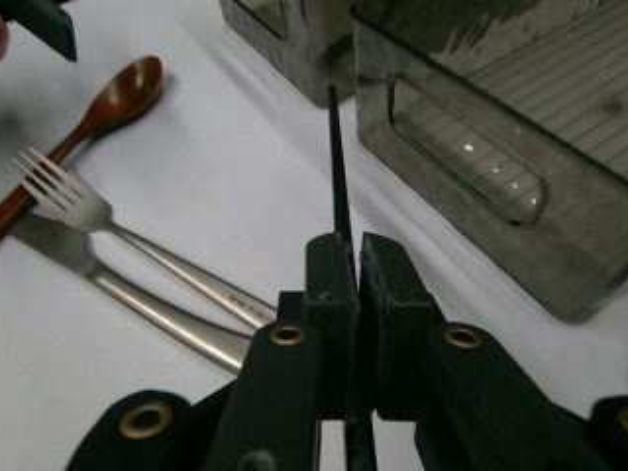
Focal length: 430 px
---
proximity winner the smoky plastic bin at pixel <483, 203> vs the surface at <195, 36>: The smoky plastic bin at pixel <483, 203>.
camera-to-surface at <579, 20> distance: 29.5 cm.
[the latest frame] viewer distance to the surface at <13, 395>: 18.4 cm.
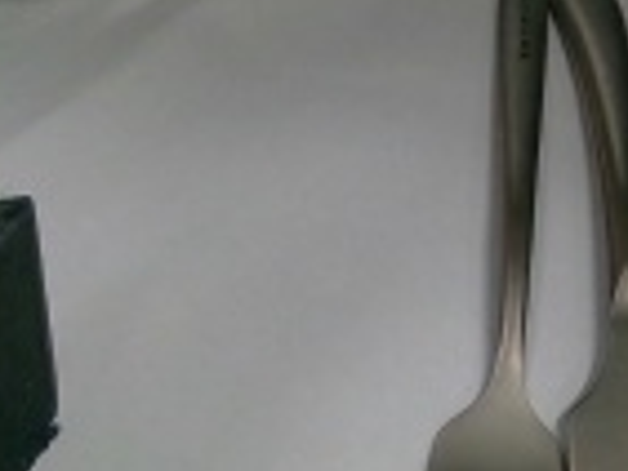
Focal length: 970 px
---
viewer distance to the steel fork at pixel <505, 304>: 18.5 cm.
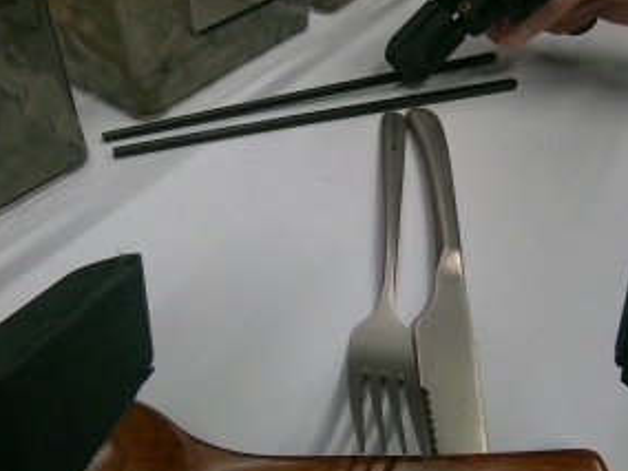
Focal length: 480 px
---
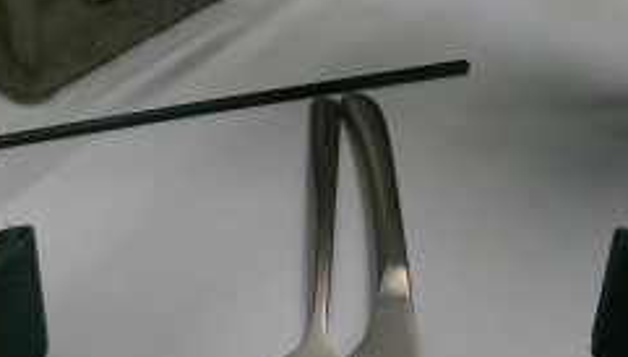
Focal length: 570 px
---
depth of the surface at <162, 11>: 27.9 cm.
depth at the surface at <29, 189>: 19.4 cm.
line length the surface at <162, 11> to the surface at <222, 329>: 17.6 cm.
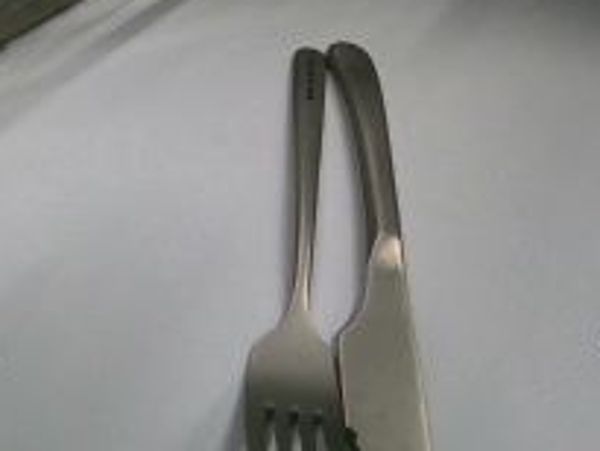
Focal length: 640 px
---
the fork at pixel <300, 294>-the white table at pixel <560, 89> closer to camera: The fork.
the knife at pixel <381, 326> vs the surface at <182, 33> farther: The surface at <182, 33>.
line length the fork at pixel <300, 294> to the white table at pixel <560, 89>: 16.9 cm.
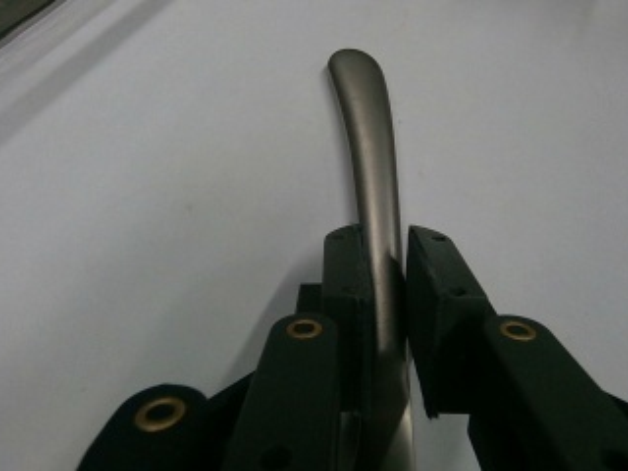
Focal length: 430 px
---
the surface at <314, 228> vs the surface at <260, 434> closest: The surface at <260, 434>.
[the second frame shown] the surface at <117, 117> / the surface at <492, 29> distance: 9.7 cm.
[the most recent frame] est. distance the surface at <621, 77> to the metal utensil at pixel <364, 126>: 11.3 cm.
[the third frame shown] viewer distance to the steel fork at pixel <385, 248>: 19.8 cm.
